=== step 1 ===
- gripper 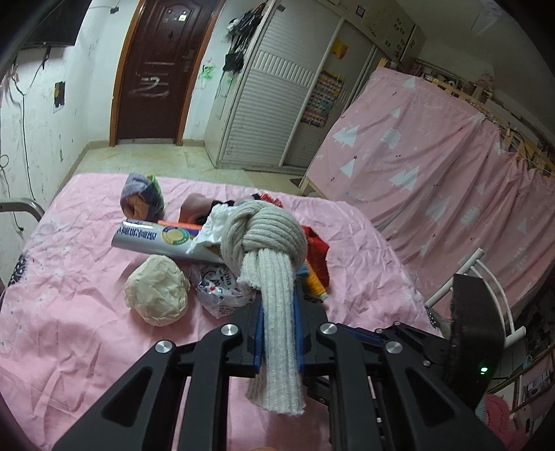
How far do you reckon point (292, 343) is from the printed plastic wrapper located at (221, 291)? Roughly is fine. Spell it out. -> ninety-four millimetres
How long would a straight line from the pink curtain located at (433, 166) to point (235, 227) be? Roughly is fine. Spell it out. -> one thousand four hundred ninety-six millimetres
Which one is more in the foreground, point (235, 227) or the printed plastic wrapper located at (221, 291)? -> point (235, 227)
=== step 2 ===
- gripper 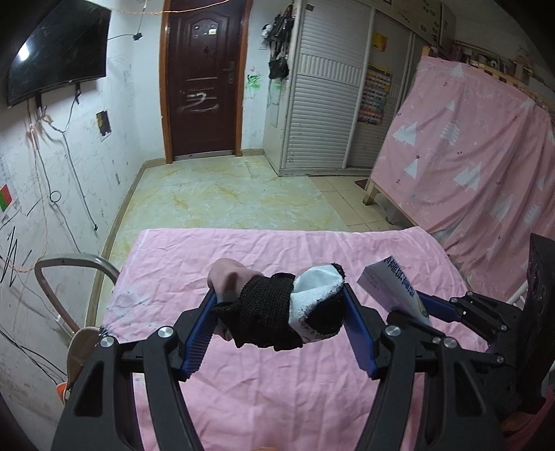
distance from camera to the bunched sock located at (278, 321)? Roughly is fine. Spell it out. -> ninety-one millimetres
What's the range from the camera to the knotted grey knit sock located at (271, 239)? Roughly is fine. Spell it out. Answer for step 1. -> one hundred six millimetres
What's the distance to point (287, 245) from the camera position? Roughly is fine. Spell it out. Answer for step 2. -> three hundred twenty-two millimetres
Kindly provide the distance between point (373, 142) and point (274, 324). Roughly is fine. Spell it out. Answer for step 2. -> two thousand five hundred eighty-two millimetres
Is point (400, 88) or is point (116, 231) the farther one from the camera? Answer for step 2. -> point (400, 88)
